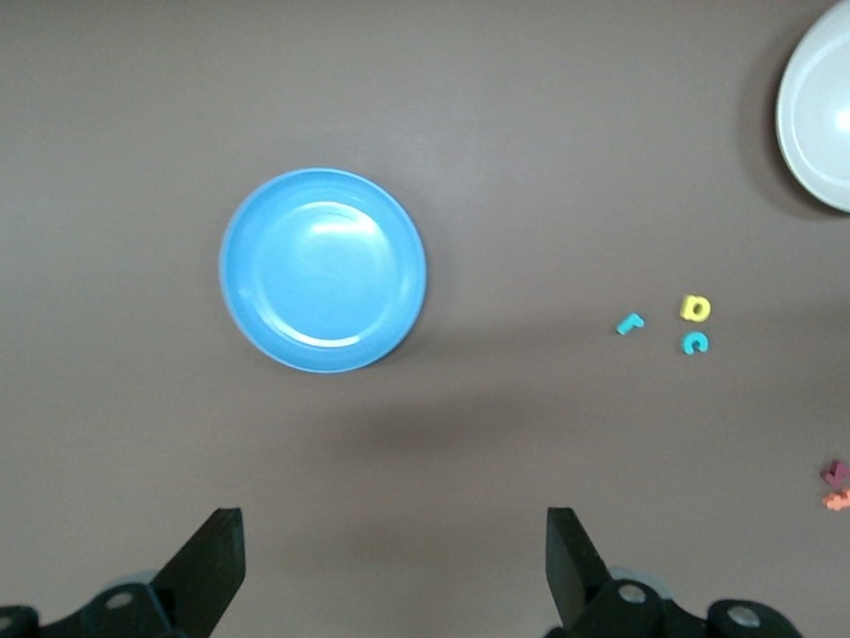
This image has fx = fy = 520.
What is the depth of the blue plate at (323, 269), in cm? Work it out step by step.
Actual size ≈ 20.0 cm
Edge pixels: (219, 271), (425, 271)
Size in the image = 425 − 219 = 206 px
Depth = focal length × actual size / size in the image = 520 × 20.0 / 206 = 50.5 cm
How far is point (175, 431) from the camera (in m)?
0.549
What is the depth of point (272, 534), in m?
0.568
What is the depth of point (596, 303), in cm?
52.8
